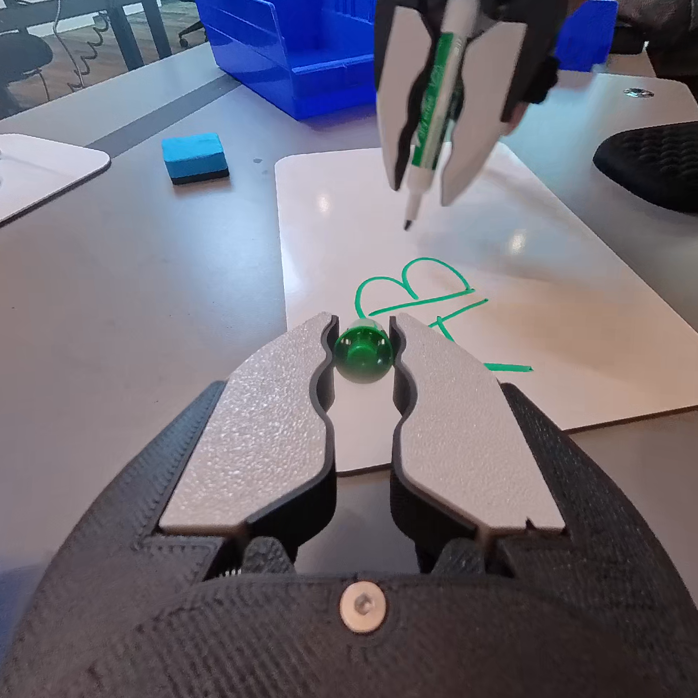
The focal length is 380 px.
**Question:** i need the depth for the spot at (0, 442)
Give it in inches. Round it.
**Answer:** 7 inches.

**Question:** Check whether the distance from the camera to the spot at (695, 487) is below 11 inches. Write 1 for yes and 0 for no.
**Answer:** 1

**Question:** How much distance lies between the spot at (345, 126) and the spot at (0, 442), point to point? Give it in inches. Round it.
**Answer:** 16 inches.

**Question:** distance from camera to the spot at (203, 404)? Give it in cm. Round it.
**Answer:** 9 centimetres.

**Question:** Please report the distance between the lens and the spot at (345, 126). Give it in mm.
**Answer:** 424 millimetres.

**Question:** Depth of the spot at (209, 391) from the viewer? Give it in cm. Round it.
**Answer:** 9 centimetres.

